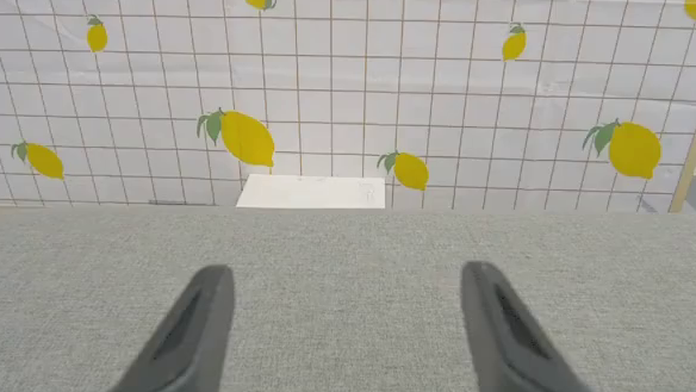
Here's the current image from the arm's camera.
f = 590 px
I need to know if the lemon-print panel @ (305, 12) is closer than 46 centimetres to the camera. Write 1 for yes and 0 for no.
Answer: 0
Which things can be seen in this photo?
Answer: A grey fabric-like surface, a white backdrop with a grid and lemon print, a flat white object at the surface's far edge, and two dark gripper fingers are in view.
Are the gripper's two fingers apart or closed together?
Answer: The two fingers are apart, with a wide gap between them.
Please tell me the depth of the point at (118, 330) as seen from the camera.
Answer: 29 centimetres
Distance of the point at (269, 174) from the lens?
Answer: 94 centimetres
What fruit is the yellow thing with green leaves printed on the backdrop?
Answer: A lemon
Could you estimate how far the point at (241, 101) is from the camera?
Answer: 89 centimetres
